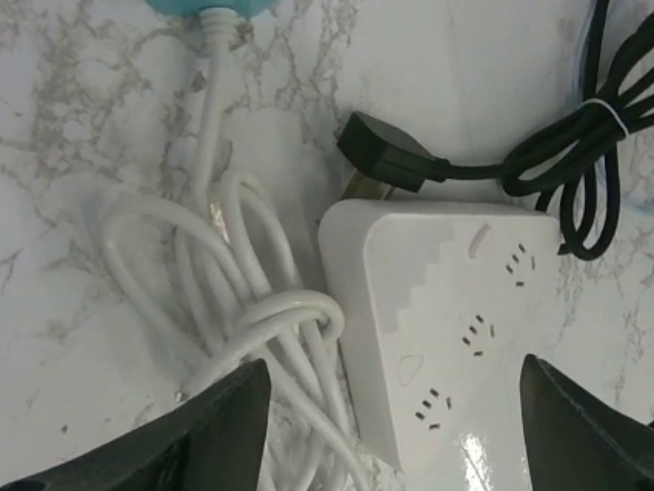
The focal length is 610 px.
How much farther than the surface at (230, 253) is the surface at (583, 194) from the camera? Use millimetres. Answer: Looks like 112 mm.
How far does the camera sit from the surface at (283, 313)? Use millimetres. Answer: Roughly 235 mm from the viewpoint.
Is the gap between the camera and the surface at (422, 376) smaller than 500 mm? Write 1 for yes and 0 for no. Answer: 1
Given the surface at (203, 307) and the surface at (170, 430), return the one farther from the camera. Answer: The more distant is the surface at (203, 307).
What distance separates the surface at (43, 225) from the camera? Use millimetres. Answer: I'd estimate 232 mm.
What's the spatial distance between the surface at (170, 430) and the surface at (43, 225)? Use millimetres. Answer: Looks like 158 mm.
